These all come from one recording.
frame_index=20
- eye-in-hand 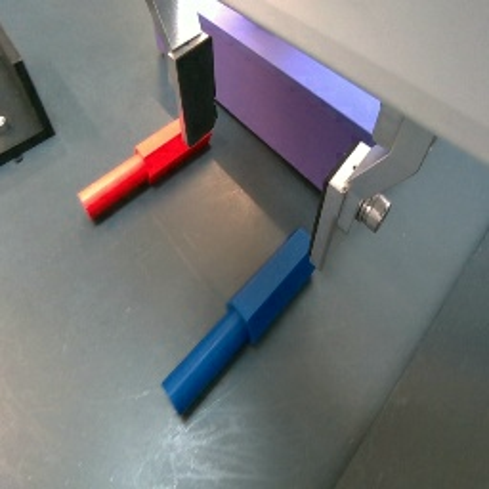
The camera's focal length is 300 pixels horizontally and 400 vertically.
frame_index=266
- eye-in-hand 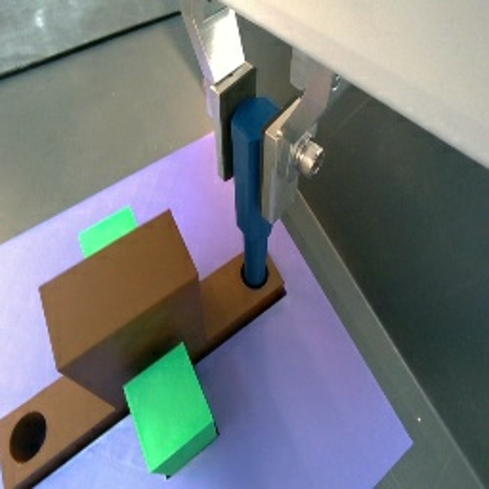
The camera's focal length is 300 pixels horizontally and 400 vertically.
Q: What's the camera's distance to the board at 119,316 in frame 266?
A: 11.8 centimeters.
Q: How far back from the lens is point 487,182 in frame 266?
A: 18.0 centimeters.
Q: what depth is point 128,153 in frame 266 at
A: 32.5 centimeters.
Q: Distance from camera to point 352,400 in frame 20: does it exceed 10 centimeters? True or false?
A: True.
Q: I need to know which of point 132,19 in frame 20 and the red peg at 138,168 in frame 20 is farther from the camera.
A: Point 132,19 in frame 20.
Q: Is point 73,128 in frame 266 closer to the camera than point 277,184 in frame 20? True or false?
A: False.
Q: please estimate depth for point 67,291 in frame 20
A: 17.9 centimeters.
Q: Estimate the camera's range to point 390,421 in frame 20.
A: 13.3 centimeters.
